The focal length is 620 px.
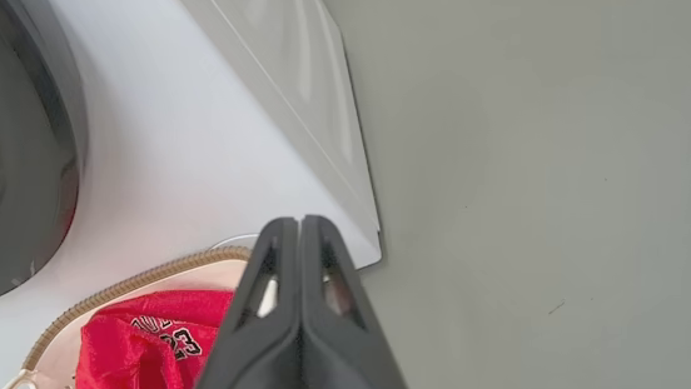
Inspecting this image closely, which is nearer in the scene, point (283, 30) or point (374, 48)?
point (283, 30)

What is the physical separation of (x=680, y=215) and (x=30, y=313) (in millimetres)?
594

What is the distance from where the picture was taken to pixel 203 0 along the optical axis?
16.66 inches

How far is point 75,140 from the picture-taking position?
40.7cm

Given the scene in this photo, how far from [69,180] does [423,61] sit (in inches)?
19.17

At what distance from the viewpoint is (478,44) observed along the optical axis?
0.75 m

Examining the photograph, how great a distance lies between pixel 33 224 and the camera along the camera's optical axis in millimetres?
447

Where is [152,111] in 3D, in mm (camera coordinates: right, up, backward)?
(-143, 60, -441)

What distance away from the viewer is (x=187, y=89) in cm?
42.9

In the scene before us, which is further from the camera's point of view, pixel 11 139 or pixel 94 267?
pixel 94 267

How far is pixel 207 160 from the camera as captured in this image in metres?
0.48

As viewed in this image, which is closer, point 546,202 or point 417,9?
point 546,202

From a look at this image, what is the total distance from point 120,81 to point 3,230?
0.15 m

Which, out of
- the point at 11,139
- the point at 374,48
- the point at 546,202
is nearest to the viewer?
the point at 11,139

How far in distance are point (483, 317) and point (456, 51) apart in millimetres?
352

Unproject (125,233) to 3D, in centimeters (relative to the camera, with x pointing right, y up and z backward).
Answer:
(-19.4, -3.5, -53.3)

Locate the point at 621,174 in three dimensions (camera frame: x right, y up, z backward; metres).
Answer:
(0.235, 0.019, -0.559)

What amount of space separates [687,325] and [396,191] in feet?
0.95

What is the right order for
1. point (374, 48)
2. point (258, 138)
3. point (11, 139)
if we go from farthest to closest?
point (374, 48), point (258, 138), point (11, 139)

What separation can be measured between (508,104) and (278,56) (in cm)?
26.8

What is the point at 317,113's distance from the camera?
1.907 feet

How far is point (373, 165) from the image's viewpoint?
0.71m

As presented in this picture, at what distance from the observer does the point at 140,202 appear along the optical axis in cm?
50.7
